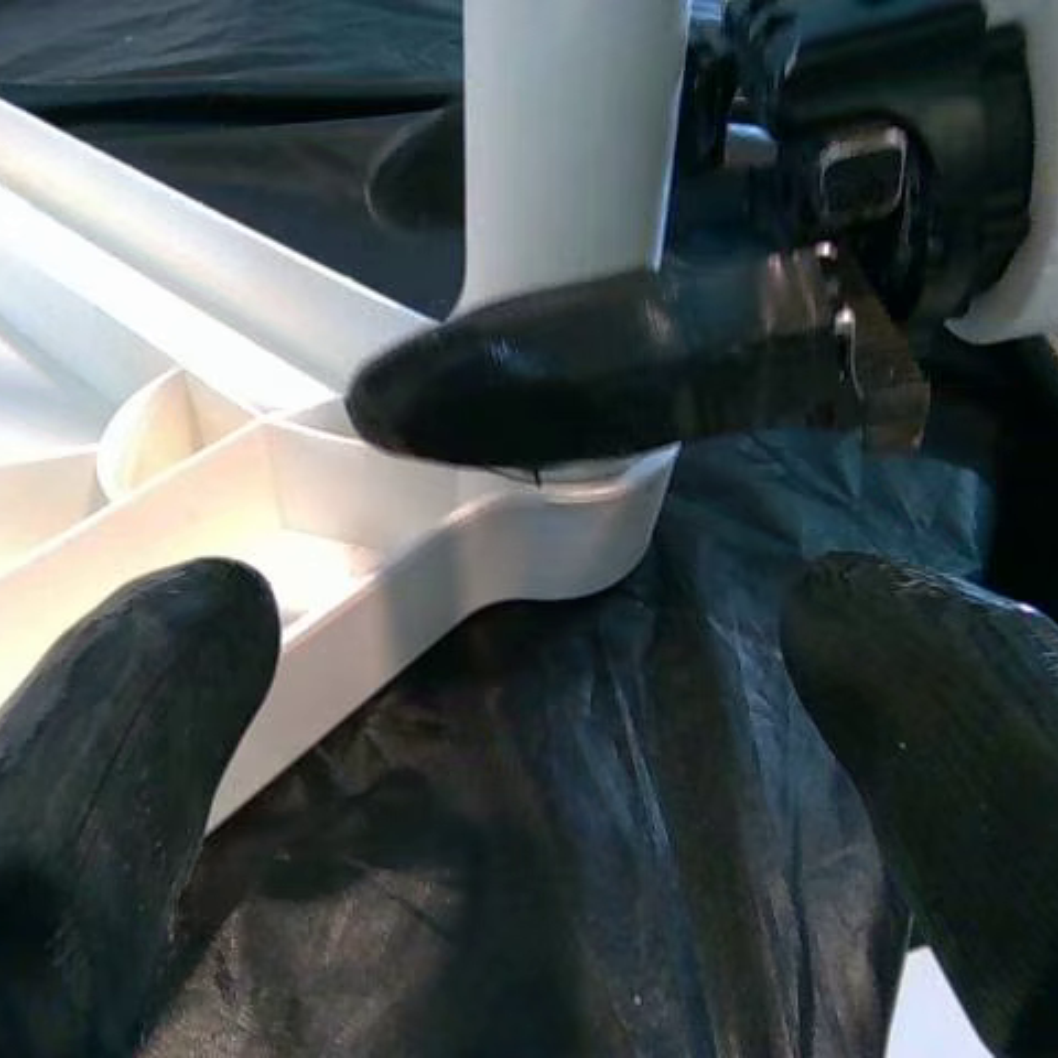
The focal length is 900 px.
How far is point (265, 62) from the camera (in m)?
0.42
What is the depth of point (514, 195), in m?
0.14
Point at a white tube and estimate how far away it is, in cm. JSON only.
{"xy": [569, 78], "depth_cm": 12.7}
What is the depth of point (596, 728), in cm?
17.6
